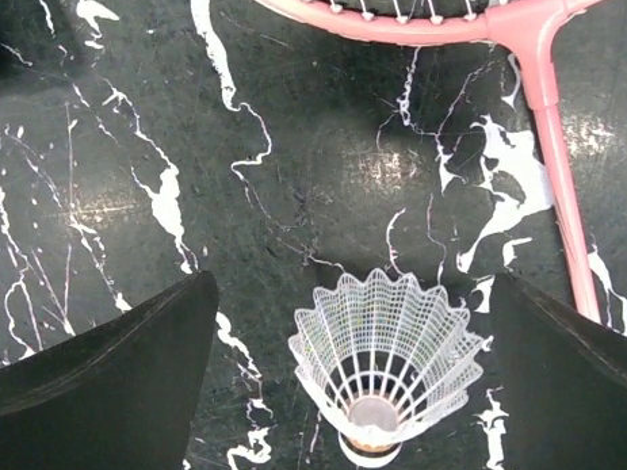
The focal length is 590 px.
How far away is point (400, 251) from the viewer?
0.21m

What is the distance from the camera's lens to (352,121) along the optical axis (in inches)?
7.56

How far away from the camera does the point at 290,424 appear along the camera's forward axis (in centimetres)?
26.4

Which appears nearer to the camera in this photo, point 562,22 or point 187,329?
point 187,329

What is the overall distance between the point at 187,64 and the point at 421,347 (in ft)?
0.44

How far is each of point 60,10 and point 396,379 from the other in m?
0.18

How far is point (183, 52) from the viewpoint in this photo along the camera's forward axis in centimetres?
19.1

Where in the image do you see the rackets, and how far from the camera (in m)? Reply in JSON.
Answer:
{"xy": [542, 81], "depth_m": 0.159}

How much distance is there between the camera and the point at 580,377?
0.09 meters

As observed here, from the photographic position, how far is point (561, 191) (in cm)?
17.7

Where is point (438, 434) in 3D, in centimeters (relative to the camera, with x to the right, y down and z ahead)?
(5.4, 8.6, 25.2)

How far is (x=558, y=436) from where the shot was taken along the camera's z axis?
0.320ft

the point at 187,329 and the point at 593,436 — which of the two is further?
the point at 187,329

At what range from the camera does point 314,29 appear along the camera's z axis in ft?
0.59

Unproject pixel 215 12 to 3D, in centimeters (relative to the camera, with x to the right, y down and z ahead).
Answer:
(-3.0, -7.0, 18.3)

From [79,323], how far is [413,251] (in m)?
0.14

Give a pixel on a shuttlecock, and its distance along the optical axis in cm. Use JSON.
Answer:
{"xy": [386, 352], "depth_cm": 23.3}

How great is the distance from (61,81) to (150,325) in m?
0.13
